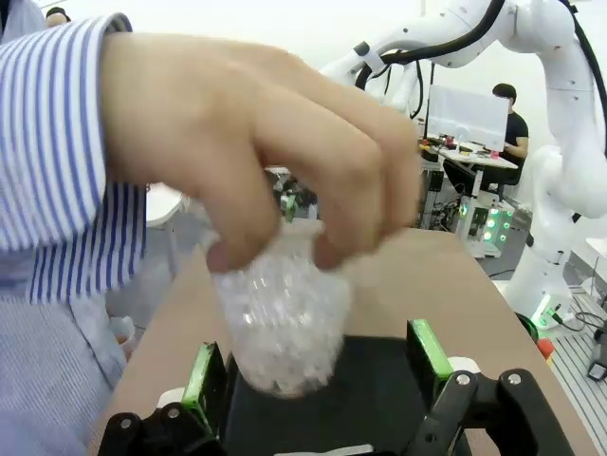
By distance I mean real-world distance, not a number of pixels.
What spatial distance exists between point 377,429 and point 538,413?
0.985 ft

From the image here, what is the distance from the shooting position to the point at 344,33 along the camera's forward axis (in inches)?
123.97

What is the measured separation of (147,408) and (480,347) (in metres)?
0.454

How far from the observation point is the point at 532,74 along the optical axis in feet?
9.179

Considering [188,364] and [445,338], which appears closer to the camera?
[188,364]

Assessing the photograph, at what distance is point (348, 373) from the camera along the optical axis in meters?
0.401

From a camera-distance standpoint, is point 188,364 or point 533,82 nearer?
point 188,364

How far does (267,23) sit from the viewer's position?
10.070 ft

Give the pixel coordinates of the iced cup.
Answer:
(285, 322)

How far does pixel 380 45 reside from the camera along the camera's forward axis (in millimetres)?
499

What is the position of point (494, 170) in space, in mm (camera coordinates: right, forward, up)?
(1462, 2429, 610)

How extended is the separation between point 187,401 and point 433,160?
247.5cm

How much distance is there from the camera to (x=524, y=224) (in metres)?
3.371

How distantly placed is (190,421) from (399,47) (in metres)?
0.589

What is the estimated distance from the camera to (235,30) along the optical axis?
3.101m

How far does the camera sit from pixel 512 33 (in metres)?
0.441

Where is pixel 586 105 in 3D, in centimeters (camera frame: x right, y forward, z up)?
(51.1, 44.9, 26.2)

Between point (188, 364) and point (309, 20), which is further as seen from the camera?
point (309, 20)
